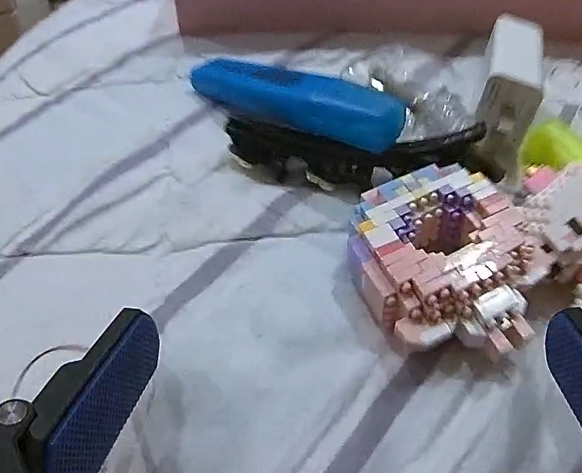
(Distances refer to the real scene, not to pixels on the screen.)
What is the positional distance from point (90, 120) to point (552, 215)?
0.610 feet

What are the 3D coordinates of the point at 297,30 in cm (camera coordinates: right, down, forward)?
(0.1, -10.8, 23.0)

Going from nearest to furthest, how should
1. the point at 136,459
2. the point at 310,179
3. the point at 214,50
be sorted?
1. the point at 136,459
2. the point at 310,179
3. the point at 214,50

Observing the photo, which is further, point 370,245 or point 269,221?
point 269,221

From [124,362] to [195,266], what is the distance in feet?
0.17

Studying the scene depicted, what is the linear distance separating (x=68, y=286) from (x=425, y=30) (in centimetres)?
21.1

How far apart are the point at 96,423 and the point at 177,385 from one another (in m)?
0.04

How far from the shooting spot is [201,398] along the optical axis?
12.0 centimetres

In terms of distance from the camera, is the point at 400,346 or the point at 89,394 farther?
the point at 400,346

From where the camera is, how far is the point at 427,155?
14.8cm

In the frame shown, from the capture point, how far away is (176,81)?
206mm

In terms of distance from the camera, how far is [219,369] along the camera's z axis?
0.410ft

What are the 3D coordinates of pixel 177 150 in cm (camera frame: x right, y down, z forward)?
(-4.5, -3.2, 17.7)

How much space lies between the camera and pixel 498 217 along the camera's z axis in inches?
4.81

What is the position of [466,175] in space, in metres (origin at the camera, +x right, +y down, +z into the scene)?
(0.053, -0.018, 0.133)

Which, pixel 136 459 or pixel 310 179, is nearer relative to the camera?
pixel 136 459

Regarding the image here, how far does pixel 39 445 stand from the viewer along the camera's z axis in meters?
0.07

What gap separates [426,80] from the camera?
0.20 meters

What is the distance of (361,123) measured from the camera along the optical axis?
0.474 ft

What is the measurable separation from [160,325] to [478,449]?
9.4cm

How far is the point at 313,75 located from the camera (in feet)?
0.54

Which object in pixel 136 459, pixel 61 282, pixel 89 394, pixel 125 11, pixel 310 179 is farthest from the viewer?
pixel 125 11

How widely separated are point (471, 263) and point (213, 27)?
0.19 meters
